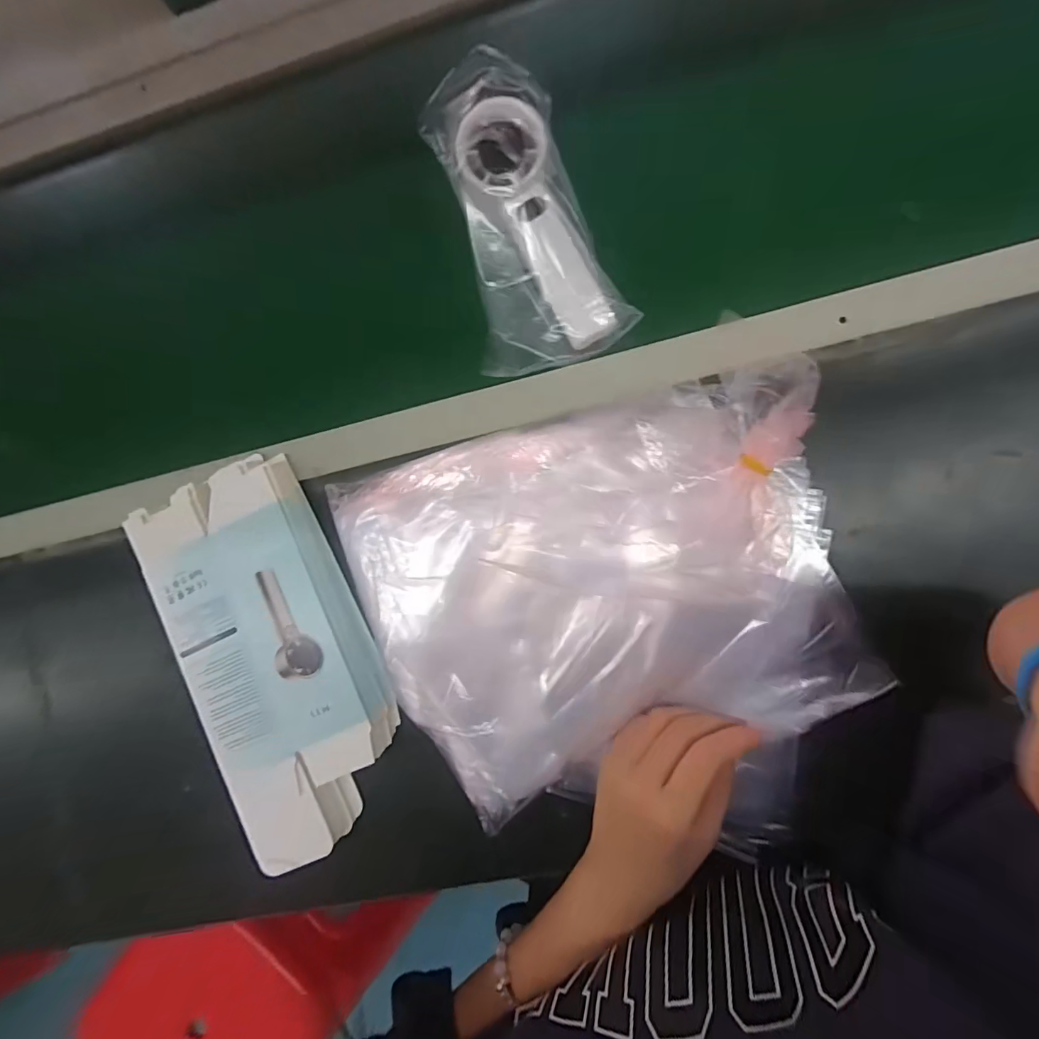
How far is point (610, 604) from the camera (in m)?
0.304
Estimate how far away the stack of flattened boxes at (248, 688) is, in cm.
35.7
